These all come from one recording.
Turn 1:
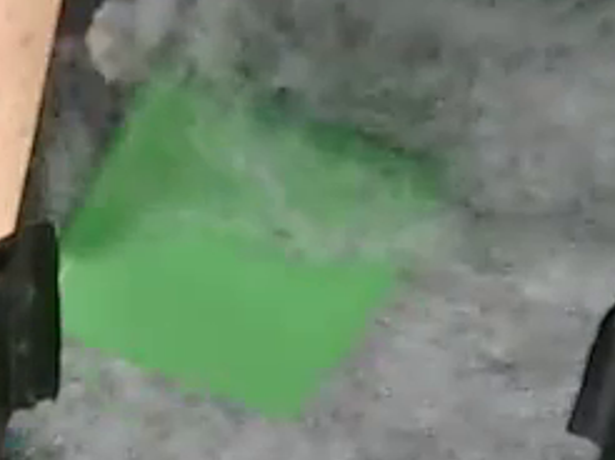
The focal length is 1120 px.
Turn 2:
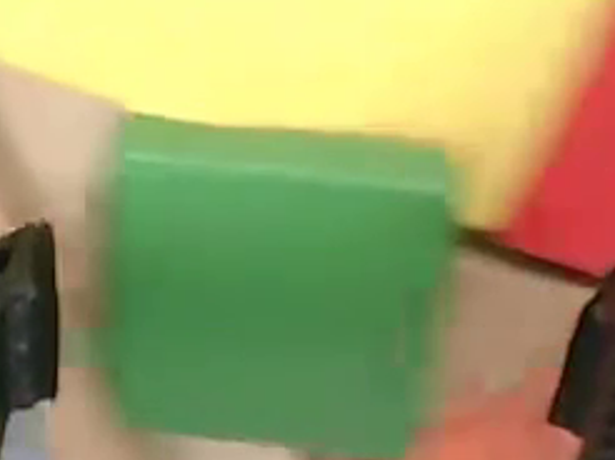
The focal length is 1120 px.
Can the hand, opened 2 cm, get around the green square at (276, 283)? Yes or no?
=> no
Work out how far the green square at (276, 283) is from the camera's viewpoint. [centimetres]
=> 12.1 cm
